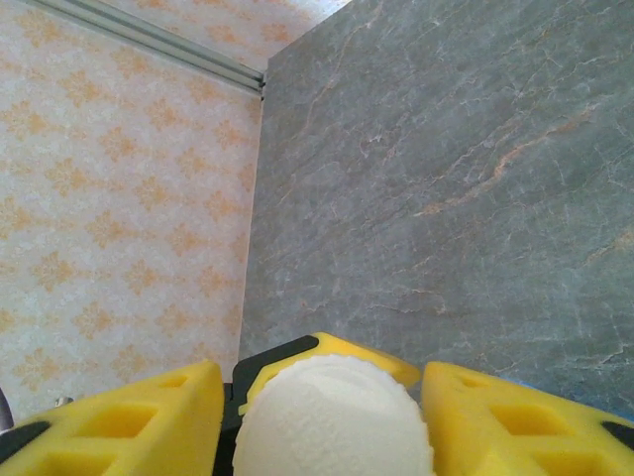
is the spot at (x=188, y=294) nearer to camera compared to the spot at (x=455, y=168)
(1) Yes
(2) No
2
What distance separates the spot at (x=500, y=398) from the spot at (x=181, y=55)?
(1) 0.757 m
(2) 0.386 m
1
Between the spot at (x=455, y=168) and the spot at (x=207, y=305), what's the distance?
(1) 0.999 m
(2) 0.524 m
2
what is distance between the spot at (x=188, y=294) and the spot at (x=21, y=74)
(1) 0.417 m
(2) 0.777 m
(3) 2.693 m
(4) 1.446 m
1
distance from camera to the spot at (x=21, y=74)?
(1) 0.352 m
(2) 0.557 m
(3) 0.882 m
2
